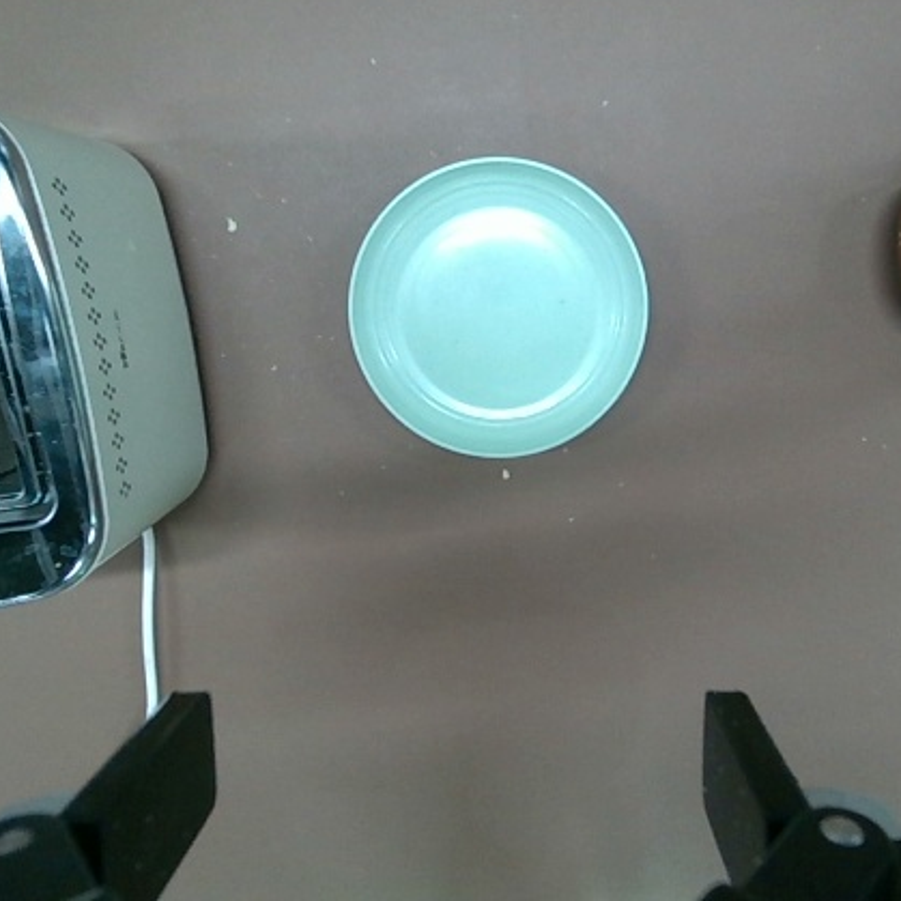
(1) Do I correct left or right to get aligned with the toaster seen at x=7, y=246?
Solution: left
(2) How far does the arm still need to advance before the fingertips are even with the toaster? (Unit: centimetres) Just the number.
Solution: 23.0
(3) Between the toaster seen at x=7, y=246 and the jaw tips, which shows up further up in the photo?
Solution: the toaster seen at x=7, y=246
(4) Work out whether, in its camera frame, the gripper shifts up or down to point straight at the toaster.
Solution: up
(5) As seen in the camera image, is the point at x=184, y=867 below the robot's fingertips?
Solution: yes
